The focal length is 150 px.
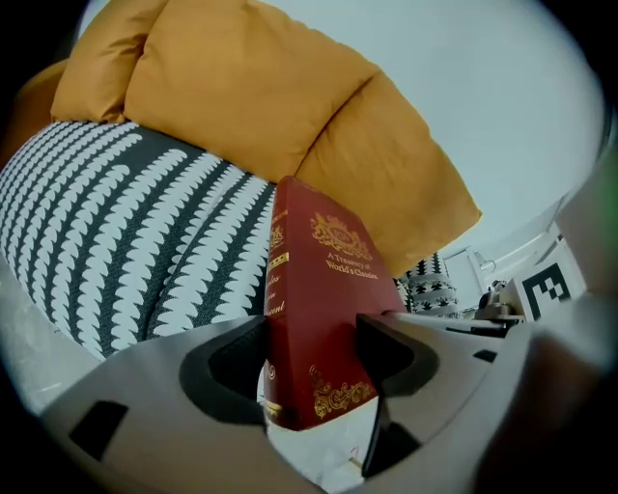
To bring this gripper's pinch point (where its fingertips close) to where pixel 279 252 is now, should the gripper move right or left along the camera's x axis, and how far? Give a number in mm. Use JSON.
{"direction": "left", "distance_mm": 31}

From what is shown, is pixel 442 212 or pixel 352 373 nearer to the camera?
pixel 352 373

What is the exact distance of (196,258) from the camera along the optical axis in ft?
0.581

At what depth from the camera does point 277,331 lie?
2.99 inches

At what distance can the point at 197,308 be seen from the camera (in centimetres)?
15.2

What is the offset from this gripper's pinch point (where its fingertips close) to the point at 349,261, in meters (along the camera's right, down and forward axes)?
(0.026, -0.039, 0.019)

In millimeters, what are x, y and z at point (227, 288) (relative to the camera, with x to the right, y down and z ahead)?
(-119, 60, 187)

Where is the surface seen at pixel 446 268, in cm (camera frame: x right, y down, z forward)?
(58.1, 10.0, 49.0)

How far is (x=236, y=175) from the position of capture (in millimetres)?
294

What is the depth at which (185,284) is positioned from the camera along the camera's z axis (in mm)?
154

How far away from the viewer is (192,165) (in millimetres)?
222

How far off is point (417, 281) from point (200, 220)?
0.718 meters

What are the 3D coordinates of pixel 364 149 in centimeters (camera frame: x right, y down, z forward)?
(11.6, -21.2, 27.5)

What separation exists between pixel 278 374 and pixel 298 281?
2.28 inches

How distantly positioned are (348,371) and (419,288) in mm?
598

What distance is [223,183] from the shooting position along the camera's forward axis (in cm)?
26.3

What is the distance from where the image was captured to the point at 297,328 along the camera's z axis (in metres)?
0.078

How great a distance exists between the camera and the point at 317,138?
302 mm

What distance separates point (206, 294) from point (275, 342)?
0.499 feet

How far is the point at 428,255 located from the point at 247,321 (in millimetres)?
520

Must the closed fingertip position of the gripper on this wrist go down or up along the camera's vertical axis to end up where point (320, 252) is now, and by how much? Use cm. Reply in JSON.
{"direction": "up", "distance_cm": 4.8}

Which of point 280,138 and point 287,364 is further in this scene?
point 280,138

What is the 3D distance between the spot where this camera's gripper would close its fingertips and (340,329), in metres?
0.022

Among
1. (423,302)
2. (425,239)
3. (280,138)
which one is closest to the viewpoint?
(280,138)

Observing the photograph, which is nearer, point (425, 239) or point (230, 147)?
point (230, 147)

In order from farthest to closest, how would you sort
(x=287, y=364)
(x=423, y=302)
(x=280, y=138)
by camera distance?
(x=423, y=302) → (x=280, y=138) → (x=287, y=364)

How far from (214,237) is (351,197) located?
305mm
